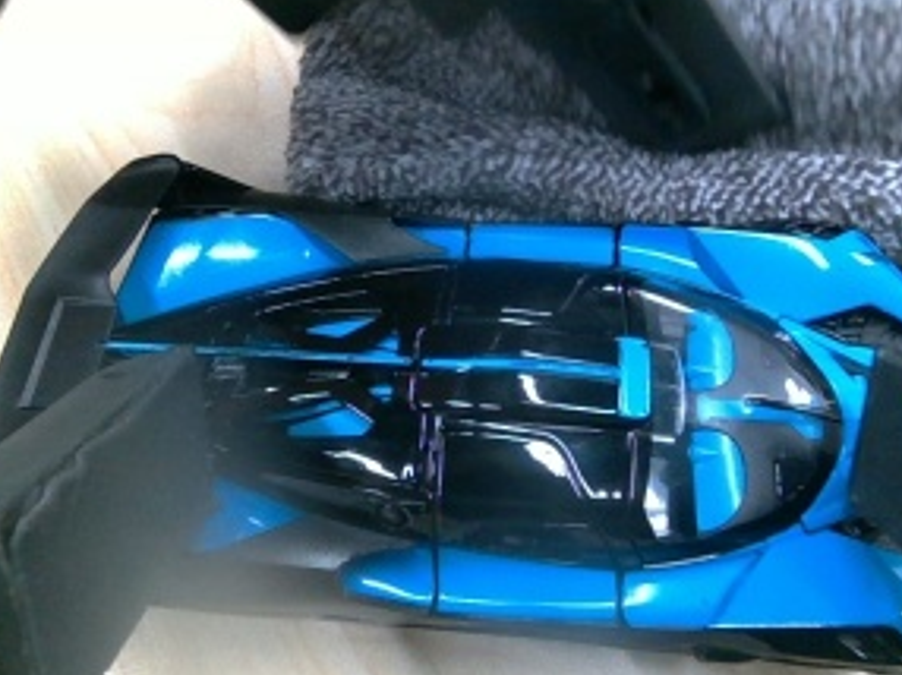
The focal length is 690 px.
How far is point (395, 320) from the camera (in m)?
0.099
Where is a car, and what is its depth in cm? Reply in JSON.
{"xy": [537, 408], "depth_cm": 9.0}
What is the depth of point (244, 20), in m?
0.175
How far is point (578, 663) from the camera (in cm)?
10.7
